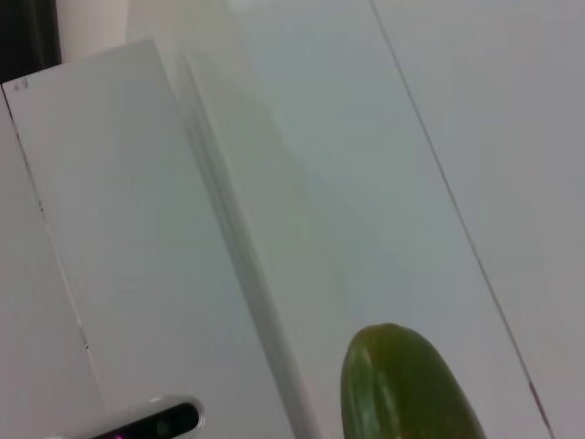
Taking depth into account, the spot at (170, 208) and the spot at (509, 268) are 72 cm apart.
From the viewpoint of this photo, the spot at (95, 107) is 114 cm away.
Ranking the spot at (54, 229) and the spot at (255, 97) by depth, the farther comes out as the spot at (54, 229).
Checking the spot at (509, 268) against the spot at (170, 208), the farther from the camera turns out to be the spot at (170, 208).
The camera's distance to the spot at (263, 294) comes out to 115 cm.
